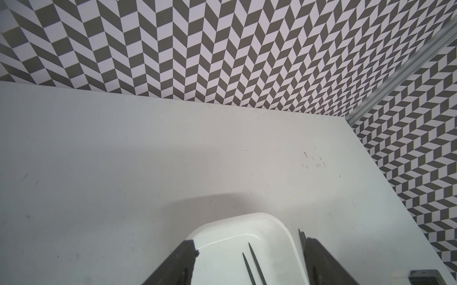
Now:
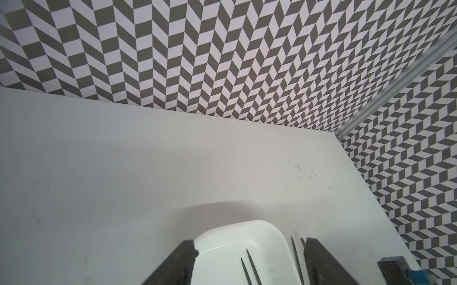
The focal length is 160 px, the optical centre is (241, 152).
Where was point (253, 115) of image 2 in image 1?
[256, 100]
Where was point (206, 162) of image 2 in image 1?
[205, 152]
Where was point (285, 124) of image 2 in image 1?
[291, 109]
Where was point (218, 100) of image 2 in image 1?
[217, 86]
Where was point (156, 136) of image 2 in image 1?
[151, 127]
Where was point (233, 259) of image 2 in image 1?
[234, 253]
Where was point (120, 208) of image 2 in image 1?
[114, 202]
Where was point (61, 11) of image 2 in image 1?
out of view
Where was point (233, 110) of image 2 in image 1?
[234, 96]
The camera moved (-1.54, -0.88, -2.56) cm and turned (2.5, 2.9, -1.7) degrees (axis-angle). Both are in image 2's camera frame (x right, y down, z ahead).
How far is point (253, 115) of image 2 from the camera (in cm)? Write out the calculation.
In image 1: (256, 100)
Lens distortion: small
Corrected for the turn = (256, 100) rotated by (-2.5, -2.9, 1.7) degrees = (249, 108)
Parallax in y = 108 - 115 = -7 px, too small to triangulate
Depth: about 51.4 cm
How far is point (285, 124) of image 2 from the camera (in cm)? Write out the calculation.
In image 1: (291, 109)
Lens distortion: small
Corrected for the turn = (291, 109) rotated by (-2.5, -2.9, 1.7) degrees = (283, 118)
Parallax in y = 118 - 124 = -6 px, too small to triangulate
Depth: about 60.4 cm
